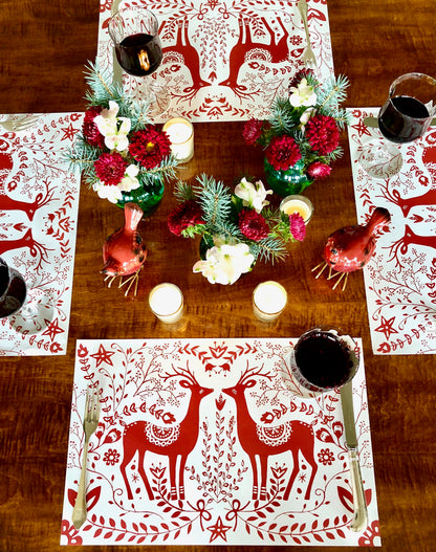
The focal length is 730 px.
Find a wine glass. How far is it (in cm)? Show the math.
Pixel: (139, 52)
Opposite edges: (126, 7), (159, 114)
Size in pixels = √((159 − 126)² + (114 − 7)²) = 112 px
Real size ≈ 18.6 cm
Distance = focal length × real size / size in pixels = 730 × 18.6 / 112 = 121.2 cm
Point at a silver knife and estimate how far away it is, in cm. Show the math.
Pixel: (353, 459)
Opposite edges: (346, 383), (362, 530)
Size in pixels = √((362 − 346)² + (530 − 383)²) = 148 px
Real size ≈ 21.6 cm
Distance = focal length × real size / size in pixels = 730 × 21.6 / 148 = 106.5 cm
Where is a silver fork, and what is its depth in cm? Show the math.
Pixel: (88, 432)
Opposite edges: (77, 528), (94, 387)
Size in pixels = √((94 − 77)² + (528 − 387)²) = 142 px
Real size ≈ 21.6 cm
Distance = focal length × real size / size in pixels = 730 × 21.6 / 142 = 111.0 cm
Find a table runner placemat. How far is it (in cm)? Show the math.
Pixel: (212, 448)
Opposite edges: (70, 426), (372, 470)
Size in pixels = √((372 − 70)² + (470 − 426)²) = 305 px
Real size ≈ 46.0 cm
Distance = focal length × real size / size in pixels = 730 × 46.0 / 305 = 110.1 cm
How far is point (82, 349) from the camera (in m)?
1.144
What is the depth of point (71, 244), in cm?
120.5
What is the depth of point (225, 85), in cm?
130.7
